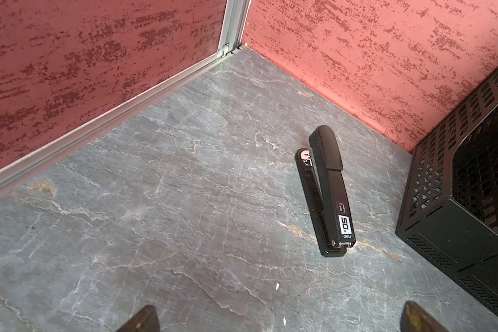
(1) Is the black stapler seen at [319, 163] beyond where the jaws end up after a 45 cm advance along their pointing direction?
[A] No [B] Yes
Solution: [A] No
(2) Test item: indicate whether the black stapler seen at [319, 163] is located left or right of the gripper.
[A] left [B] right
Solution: [B] right
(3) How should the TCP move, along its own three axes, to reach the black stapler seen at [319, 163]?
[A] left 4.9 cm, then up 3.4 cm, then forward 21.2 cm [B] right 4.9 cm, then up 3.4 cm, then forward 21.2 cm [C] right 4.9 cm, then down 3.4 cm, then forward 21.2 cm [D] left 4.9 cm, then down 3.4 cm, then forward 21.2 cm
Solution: [C] right 4.9 cm, then down 3.4 cm, then forward 21.2 cm
